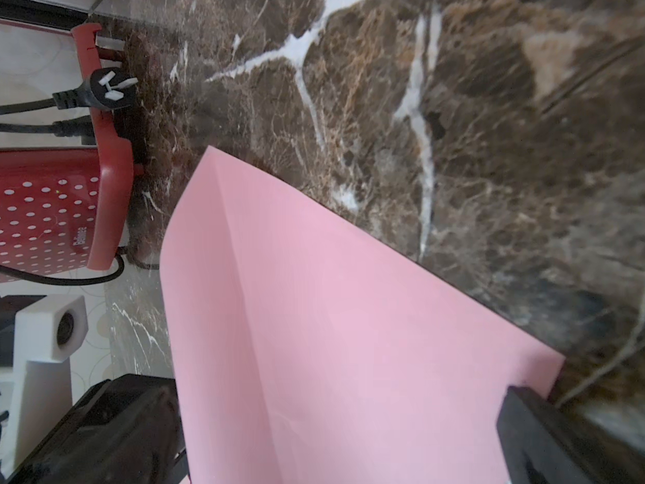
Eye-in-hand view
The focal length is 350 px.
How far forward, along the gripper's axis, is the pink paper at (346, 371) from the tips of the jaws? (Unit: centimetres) 3.9 cm
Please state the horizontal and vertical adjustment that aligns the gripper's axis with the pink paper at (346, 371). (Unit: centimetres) 0.3 cm right, then 3.3 cm down
